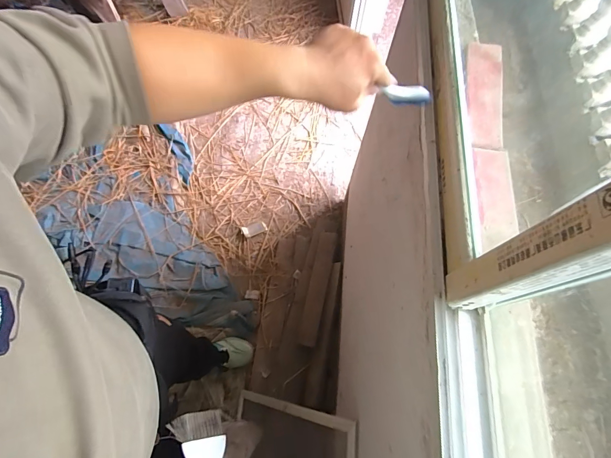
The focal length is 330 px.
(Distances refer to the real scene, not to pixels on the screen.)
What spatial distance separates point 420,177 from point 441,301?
198 mm

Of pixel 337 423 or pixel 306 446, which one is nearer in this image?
pixel 337 423

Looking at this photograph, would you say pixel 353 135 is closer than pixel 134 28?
No

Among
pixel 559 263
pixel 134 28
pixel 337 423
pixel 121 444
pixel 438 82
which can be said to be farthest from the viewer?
pixel 337 423

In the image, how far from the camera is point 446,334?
40.5 cm

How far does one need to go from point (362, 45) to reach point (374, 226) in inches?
30.77

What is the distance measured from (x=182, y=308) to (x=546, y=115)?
7.189 ft

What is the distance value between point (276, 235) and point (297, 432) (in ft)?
2.56

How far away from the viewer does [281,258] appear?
4.790ft

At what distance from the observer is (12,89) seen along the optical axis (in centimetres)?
23.3

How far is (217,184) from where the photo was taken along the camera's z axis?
1587 mm

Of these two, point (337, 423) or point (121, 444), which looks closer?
point (121, 444)

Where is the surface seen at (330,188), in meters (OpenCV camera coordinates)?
(0.123, -0.195, 1.604)

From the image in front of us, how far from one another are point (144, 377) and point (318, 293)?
3.072 ft

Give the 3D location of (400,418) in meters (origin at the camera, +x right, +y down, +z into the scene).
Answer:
(0.259, 0.519, 0.898)

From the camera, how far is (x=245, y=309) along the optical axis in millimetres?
1358

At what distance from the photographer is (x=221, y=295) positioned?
138.3 cm

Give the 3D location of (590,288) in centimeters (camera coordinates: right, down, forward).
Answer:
(125.9, 26.3, 145.6)

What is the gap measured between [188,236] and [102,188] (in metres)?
0.49

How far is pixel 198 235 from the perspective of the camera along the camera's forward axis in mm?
1491

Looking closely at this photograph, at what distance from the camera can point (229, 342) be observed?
1288 millimetres

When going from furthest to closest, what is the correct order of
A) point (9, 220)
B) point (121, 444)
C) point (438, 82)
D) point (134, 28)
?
point (438, 82) → point (121, 444) → point (134, 28) → point (9, 220)

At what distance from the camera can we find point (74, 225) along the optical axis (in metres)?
1.46
